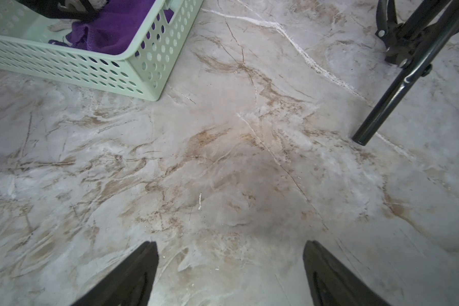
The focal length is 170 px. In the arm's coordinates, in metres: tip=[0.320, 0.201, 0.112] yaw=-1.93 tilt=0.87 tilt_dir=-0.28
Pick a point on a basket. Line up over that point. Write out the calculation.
Basket: at (69, 66)
Spot straight below the gripper: (240, 239)
Offset right in the picture ≈ -0.211 m
Offset up in the picture ≈ 0.184 m
Picture right, in the arm's axes = (cos(yaw), sin(yaw)) = (cos(-1.93), sin(-1.93)) = (-0.352, -0.936)
Picture up, in the arm's axes = (-sin(yaw), cos(yaw)) = (0.936, -0.352)
Move = offset right · picture right + offset up · picture up = -0.211 · (-0.352, -0.936) + 0.184 · (0.936, -0.352) = (0.246, 0.133) m
Target = tip + move = (0.320, 0.201) + (0.246, 0.133) = (0.566, 0.334) m
Distance to move = √(0.246² + 0.133²) = 0.280 m
Lined up already (within 0.02 m)? 0.280 ≥ 0.02, so no
